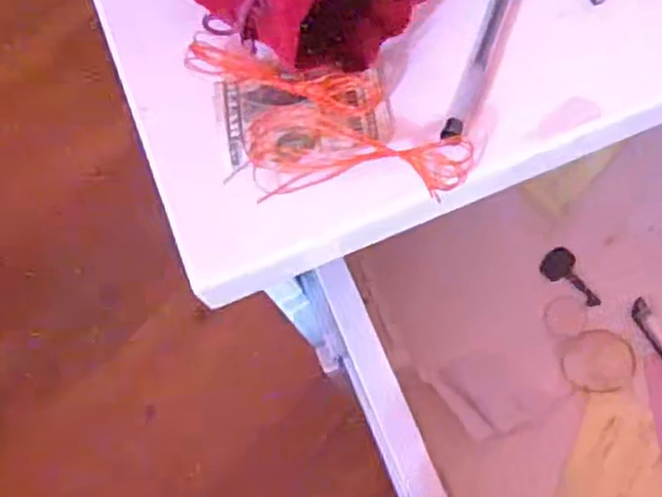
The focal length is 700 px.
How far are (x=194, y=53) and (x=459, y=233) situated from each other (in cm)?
19.4

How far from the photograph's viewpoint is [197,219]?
0.278 m

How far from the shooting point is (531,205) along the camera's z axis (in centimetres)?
42.3

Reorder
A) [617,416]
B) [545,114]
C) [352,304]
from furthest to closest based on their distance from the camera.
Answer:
[617,416] > [352,304] > [545,114]

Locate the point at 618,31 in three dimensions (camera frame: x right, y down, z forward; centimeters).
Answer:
(12.1, -9.2, 28.3)

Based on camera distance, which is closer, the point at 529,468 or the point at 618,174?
the point at 529,468

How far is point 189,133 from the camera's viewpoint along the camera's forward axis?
0.290 metres

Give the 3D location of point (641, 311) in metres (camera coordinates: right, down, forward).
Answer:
(0.182, 0.037, 0.391)

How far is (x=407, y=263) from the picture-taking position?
0.415 meters

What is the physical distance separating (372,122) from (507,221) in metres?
0.171

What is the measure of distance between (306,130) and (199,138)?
42 mm

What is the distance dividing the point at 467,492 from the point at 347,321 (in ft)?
0.381

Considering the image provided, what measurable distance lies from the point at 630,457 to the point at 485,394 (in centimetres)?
8.7

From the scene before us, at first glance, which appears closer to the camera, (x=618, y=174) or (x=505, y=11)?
(x=505, y=11)

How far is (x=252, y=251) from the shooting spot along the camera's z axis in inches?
10.98

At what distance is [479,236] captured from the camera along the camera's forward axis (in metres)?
0.421

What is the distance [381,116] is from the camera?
0.927 ft

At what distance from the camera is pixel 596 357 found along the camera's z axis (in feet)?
1.269

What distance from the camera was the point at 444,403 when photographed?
0.380 m

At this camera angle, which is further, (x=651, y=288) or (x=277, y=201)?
(x=651, y=288)

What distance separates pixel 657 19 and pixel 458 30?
0.086 metres

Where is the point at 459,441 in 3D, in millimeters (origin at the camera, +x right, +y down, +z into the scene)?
(69, 104, 370)

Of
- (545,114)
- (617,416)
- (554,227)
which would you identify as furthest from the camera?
(554,227)
